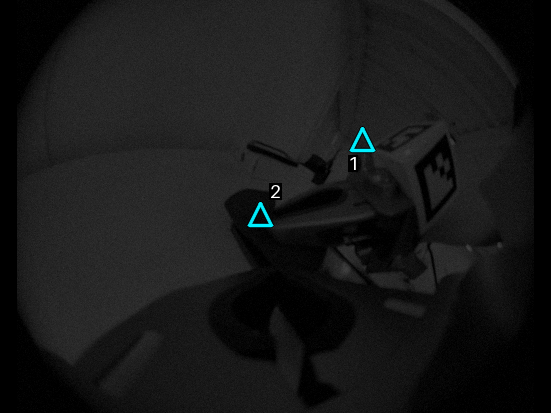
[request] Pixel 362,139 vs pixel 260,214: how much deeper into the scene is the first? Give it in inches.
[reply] 128.2 inches.
